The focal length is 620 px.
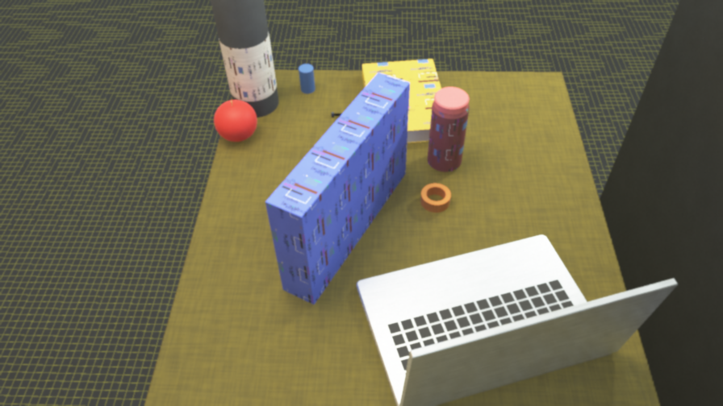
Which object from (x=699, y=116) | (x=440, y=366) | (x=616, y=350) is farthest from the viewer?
(x=699, y=116)

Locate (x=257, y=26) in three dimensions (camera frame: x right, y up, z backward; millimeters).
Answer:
(-177, 300, -1044)

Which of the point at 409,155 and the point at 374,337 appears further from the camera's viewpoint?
the point at 409,155

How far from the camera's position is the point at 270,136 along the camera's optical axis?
114.1cm

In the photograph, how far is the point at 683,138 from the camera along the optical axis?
3.678ft

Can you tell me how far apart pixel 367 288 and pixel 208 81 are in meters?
2.026

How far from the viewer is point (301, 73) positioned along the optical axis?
118.9cm

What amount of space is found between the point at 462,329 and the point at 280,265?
26.9 cm

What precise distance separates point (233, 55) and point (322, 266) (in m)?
0.436

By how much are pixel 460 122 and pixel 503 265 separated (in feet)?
0.778

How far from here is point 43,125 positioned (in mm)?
2518

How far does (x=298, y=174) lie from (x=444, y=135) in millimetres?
307

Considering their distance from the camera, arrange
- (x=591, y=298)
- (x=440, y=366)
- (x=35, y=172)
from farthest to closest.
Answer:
(x=35, y=172)
(x=591, y=298)
(x=440, y=366)

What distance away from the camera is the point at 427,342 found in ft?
2.750

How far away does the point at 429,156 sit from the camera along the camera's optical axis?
1.063m

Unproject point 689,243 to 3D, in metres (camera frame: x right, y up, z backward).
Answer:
(0.581, -0.072, -1.091)

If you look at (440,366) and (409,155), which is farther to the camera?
(409,155)

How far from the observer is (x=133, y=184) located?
89.91 inches

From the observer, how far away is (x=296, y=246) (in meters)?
0.805

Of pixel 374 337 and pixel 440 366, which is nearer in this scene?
pixel 440 366

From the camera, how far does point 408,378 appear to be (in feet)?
2.202

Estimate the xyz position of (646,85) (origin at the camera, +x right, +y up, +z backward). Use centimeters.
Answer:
(59.3, 24.4, -128.1)

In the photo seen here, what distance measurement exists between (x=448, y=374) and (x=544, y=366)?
0.535 ft
